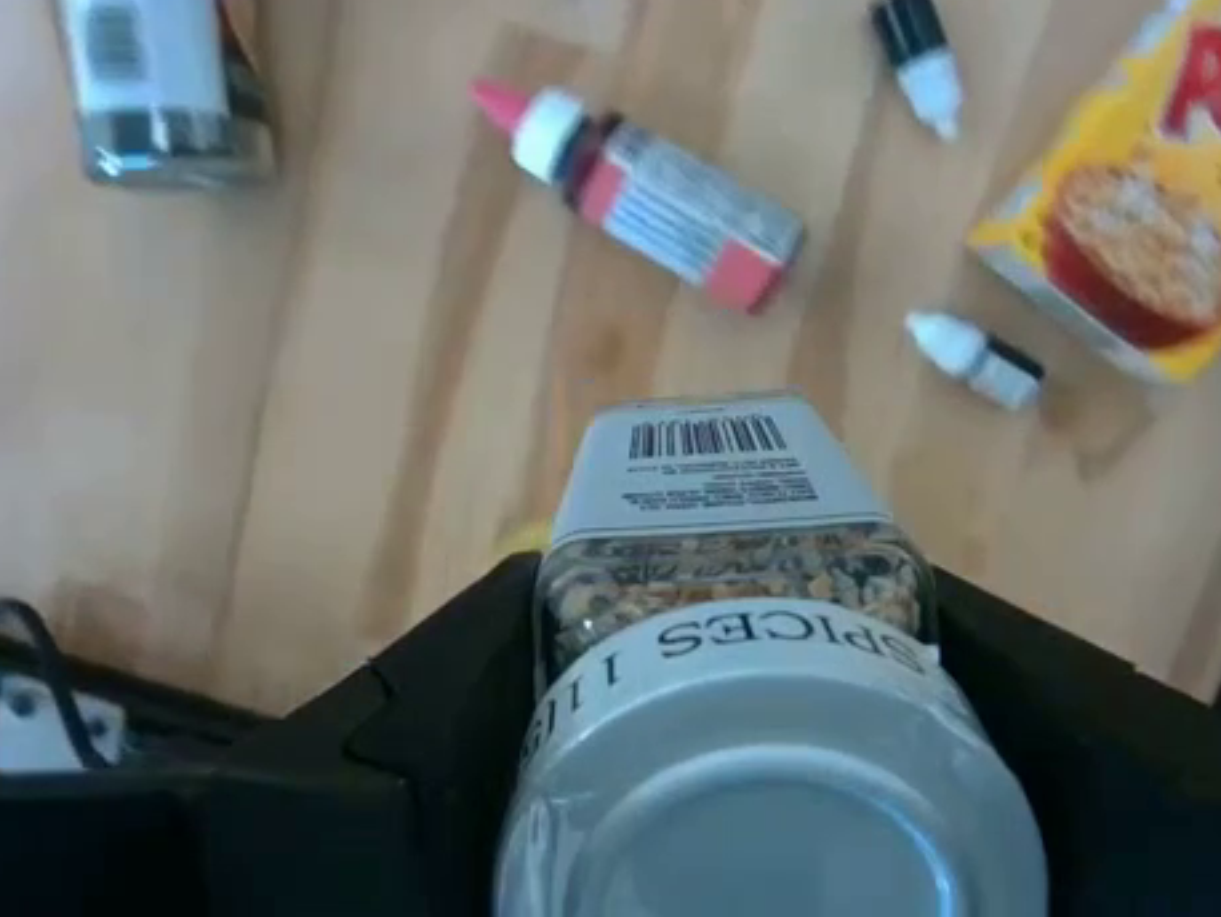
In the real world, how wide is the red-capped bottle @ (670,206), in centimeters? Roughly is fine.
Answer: 3
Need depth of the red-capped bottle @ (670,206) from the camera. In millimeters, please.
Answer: 270
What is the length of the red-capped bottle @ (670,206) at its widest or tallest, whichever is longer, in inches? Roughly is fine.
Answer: 5
